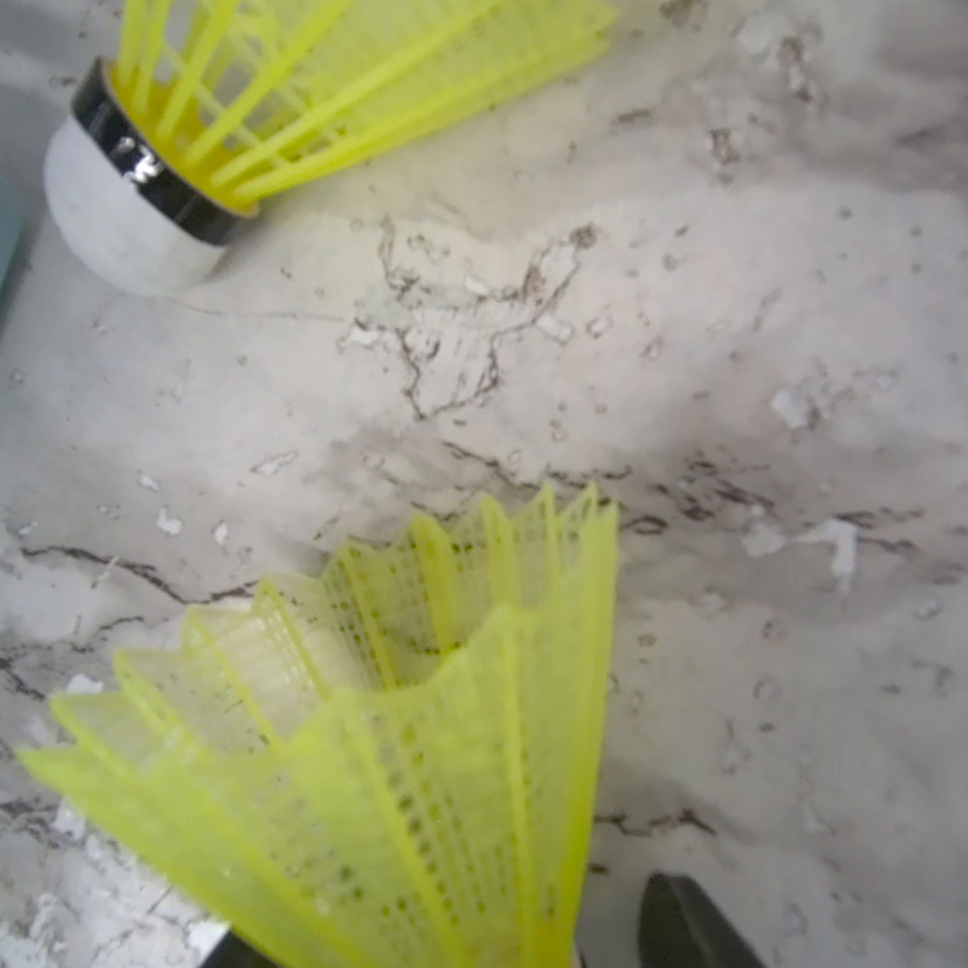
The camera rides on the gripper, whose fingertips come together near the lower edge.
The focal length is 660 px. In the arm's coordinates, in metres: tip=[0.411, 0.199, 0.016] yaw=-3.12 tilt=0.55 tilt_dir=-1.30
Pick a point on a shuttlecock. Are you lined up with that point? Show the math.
Shuttlecock: pixel (274, 74)
Spot straight below the gripper: (470, 899)
Offset right in the image: about -0.021 m
Offset up in the image: about 0.103 m
Image right, in the arm's axes = (cos(yaw), sin(yaw)) = (cos(-3.12), sin(-3.12)) = (-1.000, -0.022)
Image up, in the arm's axes = (-sin(yaw), cos(yaw)) = (0.022, -1.000)
Move = offset right * image right + offset up * image up = -0.021 * (-1.000, -0.022) + 0.103 * (0.022, -1.000) = (0.023, -0.103) m
Goal = tip + move = (0.411, 0.199) + (0.023, -0.103) = (0.434, 0.096) m
Distance to move = sqrt(0.023^2 + (-0.103)^2) = 0.106 m
Lined up (within 0.02 m)? 0.106 >= 0.02, so no
